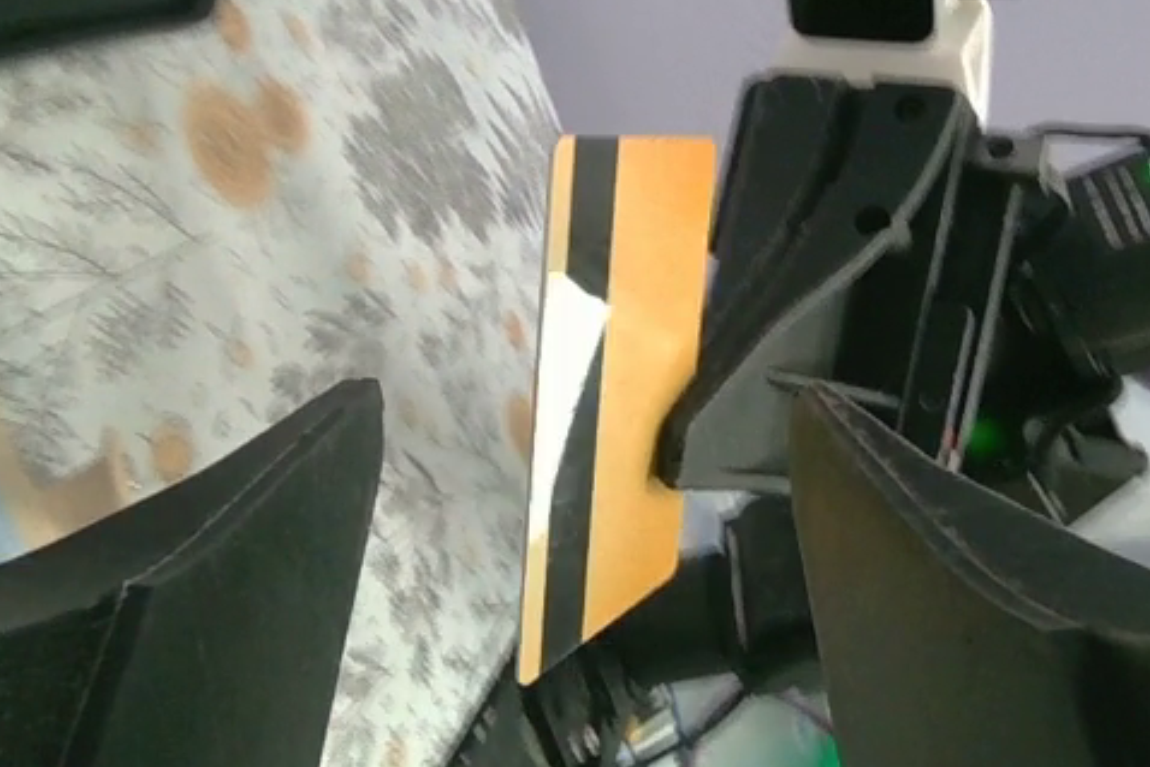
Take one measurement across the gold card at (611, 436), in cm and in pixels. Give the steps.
Physical span ≈ 8.3 cm
Edges: (594, 634), (637, 138)
Apparent span = √((637 − 594)² + (634 − 138)²) = 498 px
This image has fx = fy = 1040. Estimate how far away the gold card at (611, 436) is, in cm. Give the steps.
Distance from the camera = focal length × physical span ÷ apparent span = 1040 × 8.3 ÷ 498 = 17.3 cm
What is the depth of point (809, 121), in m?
0.256
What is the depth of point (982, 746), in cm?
7.7
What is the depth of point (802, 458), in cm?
14.0
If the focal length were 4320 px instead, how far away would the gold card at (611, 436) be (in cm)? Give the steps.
Distance from the camera = focal length × physical span ÷ apparent span = 4320 × 8.3 ÷ 498 = 72.0 cm
